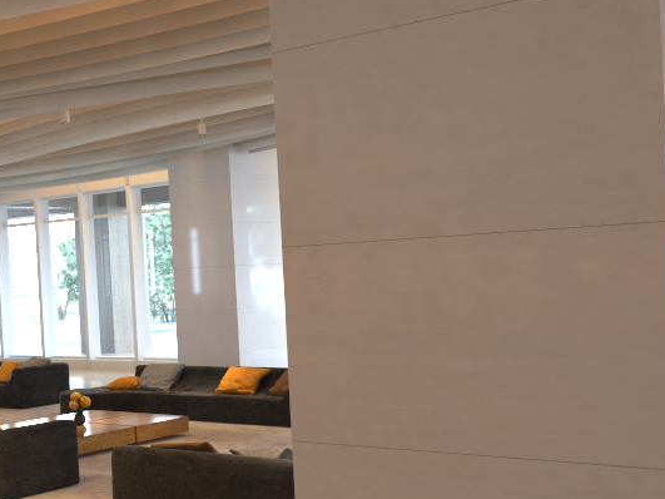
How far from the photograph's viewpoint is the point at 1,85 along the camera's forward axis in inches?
389

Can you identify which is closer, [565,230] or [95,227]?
[565,230]

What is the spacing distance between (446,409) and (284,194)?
87 cm

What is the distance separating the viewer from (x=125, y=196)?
21.1 m

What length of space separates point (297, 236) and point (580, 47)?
1.07 m

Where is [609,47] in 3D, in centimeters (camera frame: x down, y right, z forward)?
(-52, 71, 292)

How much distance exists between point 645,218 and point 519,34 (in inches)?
24.1

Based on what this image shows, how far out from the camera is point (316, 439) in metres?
3.51

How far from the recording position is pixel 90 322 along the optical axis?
70.7 feet

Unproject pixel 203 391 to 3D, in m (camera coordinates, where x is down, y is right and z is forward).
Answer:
(1.78, -1.62, 13.78)

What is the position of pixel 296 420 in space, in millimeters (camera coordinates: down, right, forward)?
(550, -118, 3558)

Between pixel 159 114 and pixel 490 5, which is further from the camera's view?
pixel 159 114

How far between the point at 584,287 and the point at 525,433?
0.44 m

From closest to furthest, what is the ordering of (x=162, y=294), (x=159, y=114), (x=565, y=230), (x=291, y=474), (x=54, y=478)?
(x=565, y=230), (x=291, y=474), (x=54, y=478), (x=159, y=114), (x=162, y=294)

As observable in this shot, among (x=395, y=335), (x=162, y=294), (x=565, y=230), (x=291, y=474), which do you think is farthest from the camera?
(x=162, y=294)

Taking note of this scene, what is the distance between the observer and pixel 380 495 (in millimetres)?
3370

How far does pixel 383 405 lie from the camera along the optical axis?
11.0 feet

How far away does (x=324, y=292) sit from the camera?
3.48 meters

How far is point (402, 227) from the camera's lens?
10.8 feet

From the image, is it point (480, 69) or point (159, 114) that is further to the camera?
point (159, 114)

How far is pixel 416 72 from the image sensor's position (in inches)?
129

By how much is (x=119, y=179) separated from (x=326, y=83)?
17884mm

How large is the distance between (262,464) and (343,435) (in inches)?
146
